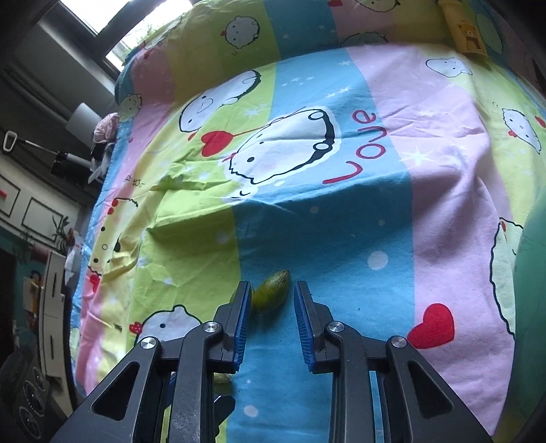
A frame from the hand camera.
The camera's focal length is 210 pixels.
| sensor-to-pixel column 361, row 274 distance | 119 mm. |
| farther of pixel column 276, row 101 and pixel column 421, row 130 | Pixel column 276, row 101. |
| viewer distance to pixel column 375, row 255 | 117 mm. |
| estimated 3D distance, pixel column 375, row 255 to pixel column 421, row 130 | 115 mm. |
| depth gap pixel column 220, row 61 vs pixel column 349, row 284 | 192 mm. |
